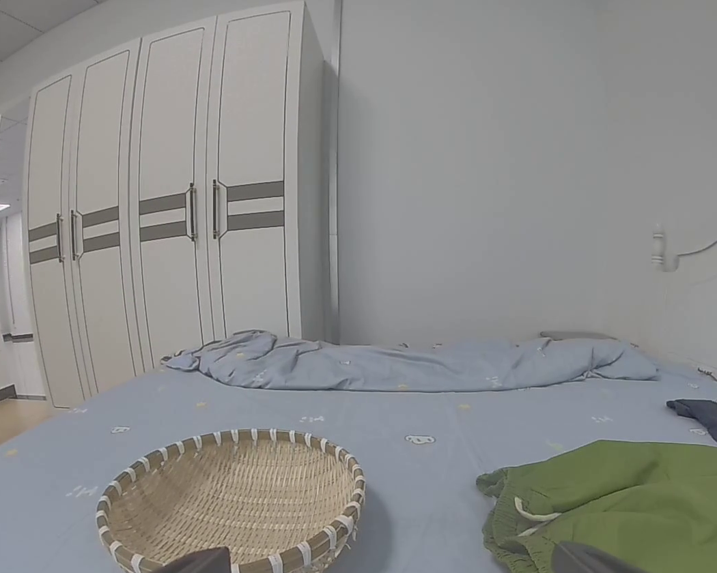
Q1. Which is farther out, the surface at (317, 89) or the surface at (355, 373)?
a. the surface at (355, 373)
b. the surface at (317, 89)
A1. b

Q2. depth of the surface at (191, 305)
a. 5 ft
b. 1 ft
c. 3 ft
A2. a

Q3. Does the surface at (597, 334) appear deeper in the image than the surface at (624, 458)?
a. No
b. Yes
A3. b

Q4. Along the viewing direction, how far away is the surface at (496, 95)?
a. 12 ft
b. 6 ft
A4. b

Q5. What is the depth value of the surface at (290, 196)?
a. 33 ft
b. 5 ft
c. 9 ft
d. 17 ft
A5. b

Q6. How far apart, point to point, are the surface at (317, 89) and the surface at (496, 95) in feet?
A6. 3 ft

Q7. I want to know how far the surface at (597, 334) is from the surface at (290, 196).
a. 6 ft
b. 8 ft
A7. a

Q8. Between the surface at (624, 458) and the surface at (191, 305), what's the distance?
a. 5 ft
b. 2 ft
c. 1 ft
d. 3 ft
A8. a

